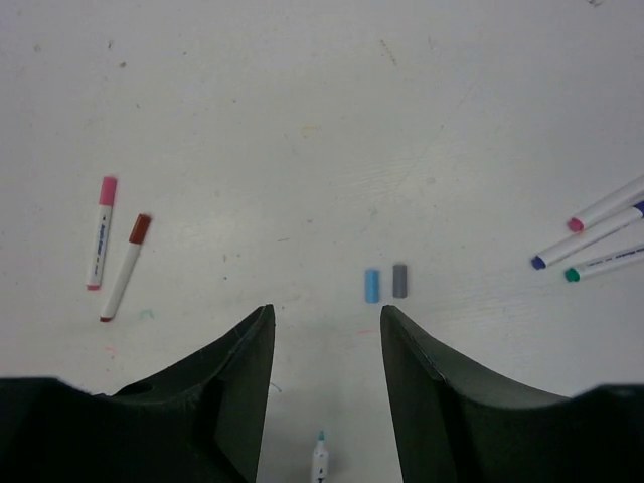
Operator: The pink-ended pen at 106,201: still ahead of the fingertips after they advance 30 cm in the direction they face?
Robot: Nope.
Operator: sideways offset the blue-ended pen at 611,225 vs gripper
Use cm.
Robot: Right by 24.3 cm.
Operator: Which way must you shift to be aligned with the pink-ended pen at 106,201: left or right?
Robot: Left.
Operator: Tell me how much farther the gripper must advance to line up with the blue-ended pen at 611,225. Use cm.
Robot: 14.8 cm.
